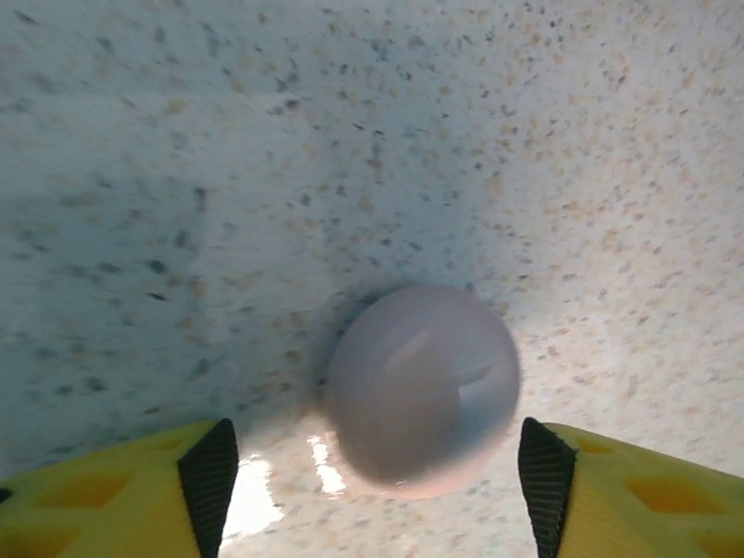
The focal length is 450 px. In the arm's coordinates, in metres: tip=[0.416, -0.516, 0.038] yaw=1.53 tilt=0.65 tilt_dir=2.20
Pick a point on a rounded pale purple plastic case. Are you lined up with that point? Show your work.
Rounded pale purple plastic case: pixel (422, 392)
Where the gripper would land if it went straight down: (377, 443)
Offset right in the picture ~ 0.009 m
Offset up in the picture ~ 0.010 m
Picture right, in the arm's axes = (cos(yaw), sin(yaw)) = (cos(1.53), sin(1.53)) = (0.041, 0.999)
Picture up, in the arm's axes = (-sin(yaw), cos(yaw)) = (-0.999, 0.041)
Move = offset right * picture right + offset up * picture up = 0.009 * (0.041, 0.999) + 0.010 * (-0.999, 0.041) = (-0.010, 0.009) m
Goal = tip + move = (0.416, -0.516) + (-0.010, 0.009) = (0.406, -0.507) m
Distance to move = sqrt((-0.010)**2 + 0.009**2) = 0.013 m
Lined up (within 0.02 m)? 0.013 < 0.02, so yes
